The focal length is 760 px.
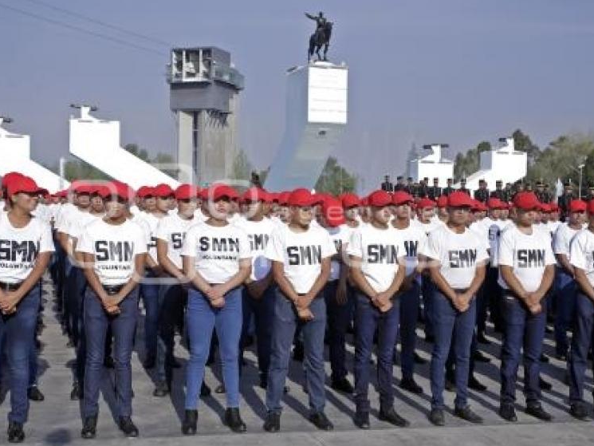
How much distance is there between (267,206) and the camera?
8.44 m

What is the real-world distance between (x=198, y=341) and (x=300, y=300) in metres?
0.87

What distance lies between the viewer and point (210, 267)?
5992 millimetres

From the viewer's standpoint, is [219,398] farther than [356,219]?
No

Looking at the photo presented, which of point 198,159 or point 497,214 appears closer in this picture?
point 497,214

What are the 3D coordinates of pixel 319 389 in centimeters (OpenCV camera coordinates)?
(18, 135, 621)

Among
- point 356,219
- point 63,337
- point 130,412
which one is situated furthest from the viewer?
point 63,337

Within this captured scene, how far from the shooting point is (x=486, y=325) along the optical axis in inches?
445

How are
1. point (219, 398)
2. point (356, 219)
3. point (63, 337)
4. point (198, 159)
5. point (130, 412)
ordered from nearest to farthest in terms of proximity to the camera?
point (130, 412), point (219, 398), point (356, 219), point (63, 337), point (198, 159)

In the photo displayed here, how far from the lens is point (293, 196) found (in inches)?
242

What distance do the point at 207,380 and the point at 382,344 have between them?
2.08m

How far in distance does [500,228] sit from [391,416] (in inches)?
208

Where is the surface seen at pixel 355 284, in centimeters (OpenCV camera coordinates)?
(48, 51, 635)

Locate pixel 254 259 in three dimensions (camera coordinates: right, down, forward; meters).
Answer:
(-0.42, 0.36, 7.58)

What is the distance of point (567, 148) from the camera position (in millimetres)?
71768

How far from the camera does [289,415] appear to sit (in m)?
6.52

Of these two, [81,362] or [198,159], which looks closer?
[81,362]

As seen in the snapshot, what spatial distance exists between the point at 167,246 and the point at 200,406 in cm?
145

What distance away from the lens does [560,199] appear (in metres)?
16.7

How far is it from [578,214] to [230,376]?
15.2ft

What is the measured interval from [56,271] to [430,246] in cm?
866

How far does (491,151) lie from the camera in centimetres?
2914

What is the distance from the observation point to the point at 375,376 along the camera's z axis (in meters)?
8.01
